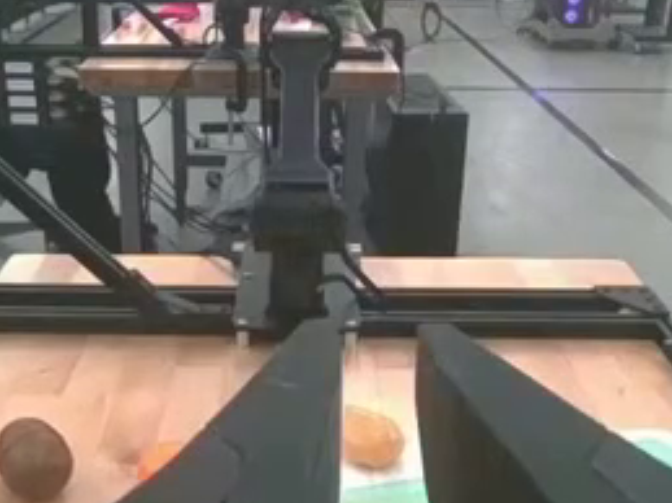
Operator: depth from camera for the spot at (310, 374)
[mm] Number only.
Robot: 88
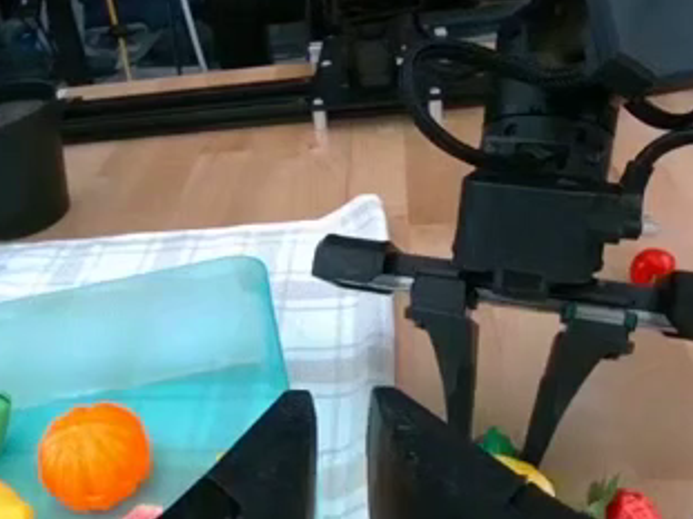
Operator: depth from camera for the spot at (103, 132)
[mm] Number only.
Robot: 724
